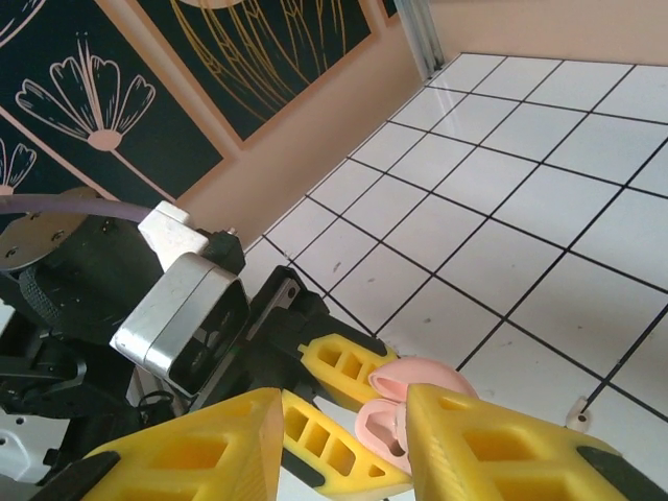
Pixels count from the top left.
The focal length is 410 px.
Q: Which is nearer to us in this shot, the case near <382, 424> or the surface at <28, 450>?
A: case near <382, 424>
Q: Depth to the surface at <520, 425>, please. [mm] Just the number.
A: 69
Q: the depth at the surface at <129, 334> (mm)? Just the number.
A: 133
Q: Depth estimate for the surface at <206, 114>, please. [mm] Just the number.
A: 643
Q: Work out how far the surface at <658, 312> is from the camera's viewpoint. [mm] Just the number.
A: 351
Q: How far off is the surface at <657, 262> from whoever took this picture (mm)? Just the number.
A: 376
